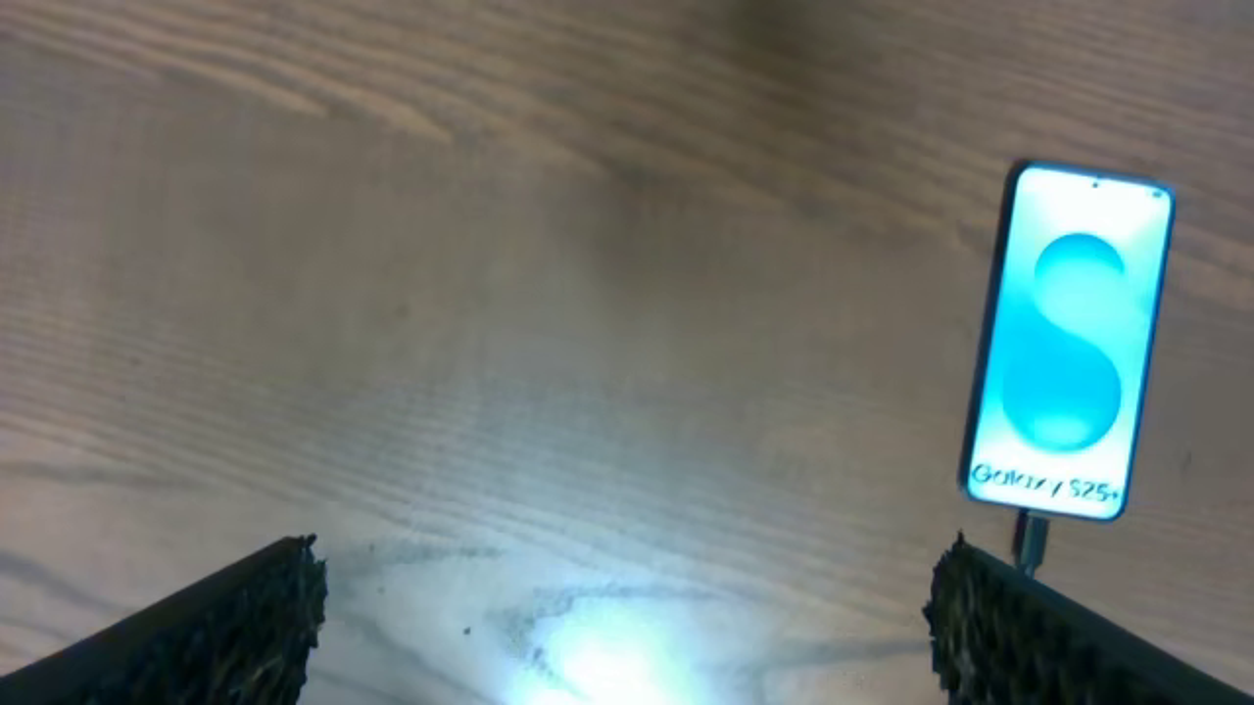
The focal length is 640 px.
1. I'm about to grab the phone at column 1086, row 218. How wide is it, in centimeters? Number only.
7.6
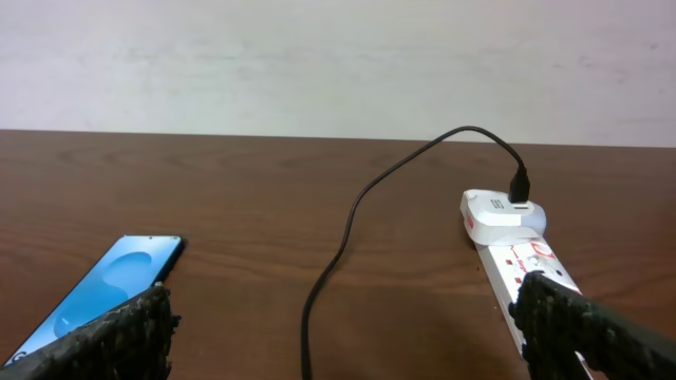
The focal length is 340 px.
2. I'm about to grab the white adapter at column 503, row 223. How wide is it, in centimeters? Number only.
5.1
